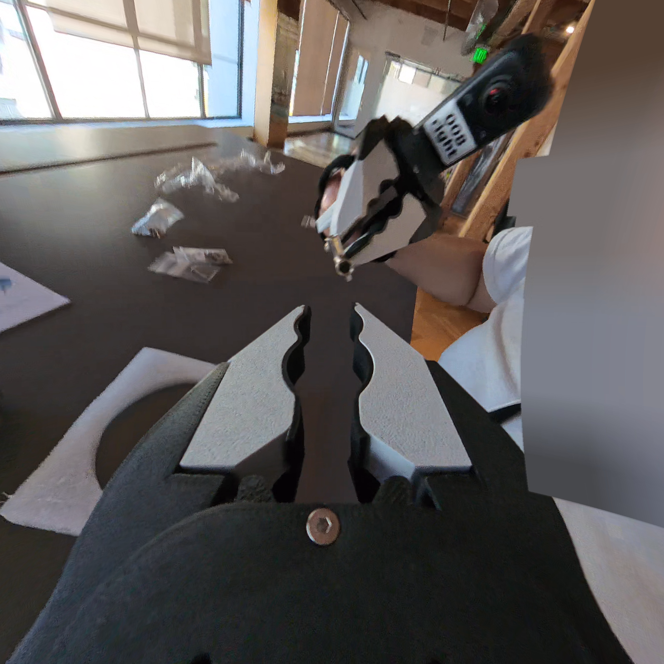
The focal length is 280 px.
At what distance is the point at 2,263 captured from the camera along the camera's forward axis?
10.32 inches

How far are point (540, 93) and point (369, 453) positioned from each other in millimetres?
237

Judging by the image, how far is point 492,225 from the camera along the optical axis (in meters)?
2.515

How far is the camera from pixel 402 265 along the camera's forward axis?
0.380 metres

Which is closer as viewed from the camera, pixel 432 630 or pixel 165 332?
pixel 432 630

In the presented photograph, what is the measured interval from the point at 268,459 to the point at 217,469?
0.012m

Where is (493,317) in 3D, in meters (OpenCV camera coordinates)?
(0.164, -0.015, 0.283)

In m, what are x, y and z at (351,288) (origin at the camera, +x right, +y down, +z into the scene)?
(0.027, -0.059, 0.383)

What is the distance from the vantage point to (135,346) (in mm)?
233

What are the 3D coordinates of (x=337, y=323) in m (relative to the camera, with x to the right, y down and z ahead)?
(0.006, -0.009, 0.319)

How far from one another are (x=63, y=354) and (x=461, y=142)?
1.149 ft

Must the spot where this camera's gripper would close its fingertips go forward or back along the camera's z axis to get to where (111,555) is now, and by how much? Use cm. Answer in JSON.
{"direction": "back", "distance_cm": 10.3}

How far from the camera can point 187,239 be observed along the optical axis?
0.373 meters

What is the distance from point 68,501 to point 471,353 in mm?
310

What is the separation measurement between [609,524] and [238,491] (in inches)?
7.60

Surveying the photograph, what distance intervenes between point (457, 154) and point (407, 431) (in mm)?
248

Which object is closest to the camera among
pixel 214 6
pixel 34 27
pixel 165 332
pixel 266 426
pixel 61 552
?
pixel 266 426

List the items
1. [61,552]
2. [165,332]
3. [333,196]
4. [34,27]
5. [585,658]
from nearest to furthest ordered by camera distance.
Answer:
[585,658] < [61,552] < [333,196] < [165,332] < [34,27]

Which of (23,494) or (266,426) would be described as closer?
(266,426)

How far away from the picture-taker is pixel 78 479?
0.496ft

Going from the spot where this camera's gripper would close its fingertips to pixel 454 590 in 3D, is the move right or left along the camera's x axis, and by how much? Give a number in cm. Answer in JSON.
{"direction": "right", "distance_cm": 1.9}

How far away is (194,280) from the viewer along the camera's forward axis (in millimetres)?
312

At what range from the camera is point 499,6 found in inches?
188.95

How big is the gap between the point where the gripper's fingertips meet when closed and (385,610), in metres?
0.125

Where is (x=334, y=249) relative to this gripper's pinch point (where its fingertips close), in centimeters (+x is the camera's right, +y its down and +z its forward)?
(0.2, -3.1, 0.1)

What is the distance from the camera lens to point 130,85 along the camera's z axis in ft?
11.411

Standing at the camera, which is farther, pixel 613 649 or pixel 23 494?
pixel 23 494
